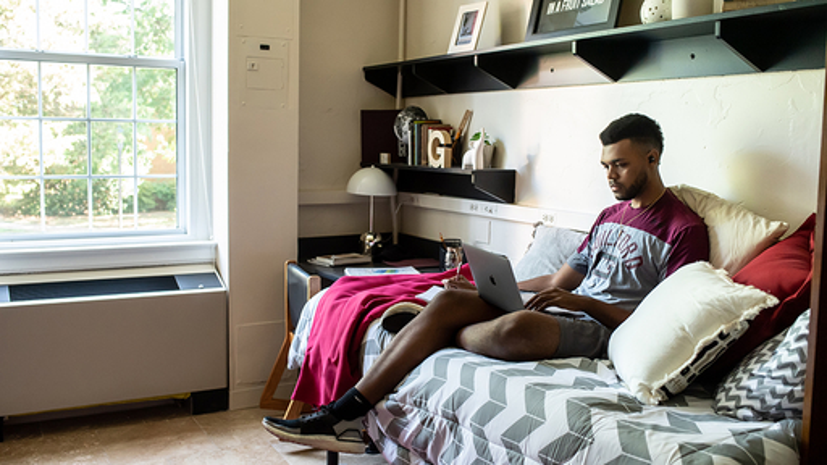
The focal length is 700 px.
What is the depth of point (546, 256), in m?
2.891
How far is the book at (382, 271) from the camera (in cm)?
335.7
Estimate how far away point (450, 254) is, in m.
3.346
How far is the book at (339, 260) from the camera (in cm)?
362.6
